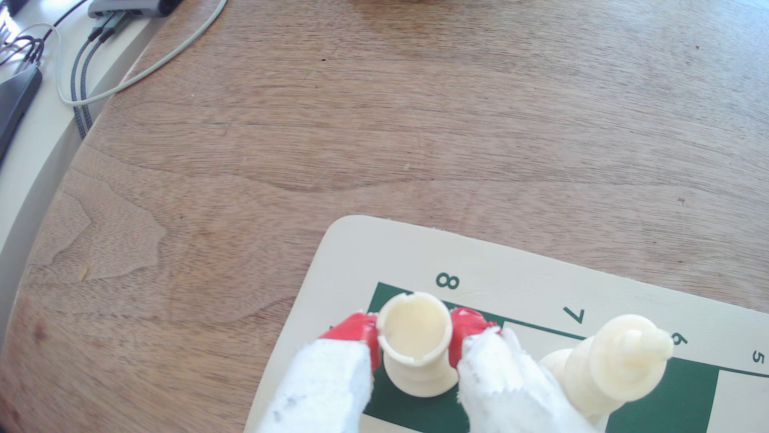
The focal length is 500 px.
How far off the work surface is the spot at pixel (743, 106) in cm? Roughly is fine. It's 0cm up.
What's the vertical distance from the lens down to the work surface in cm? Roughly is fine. The camera is at 13cm.
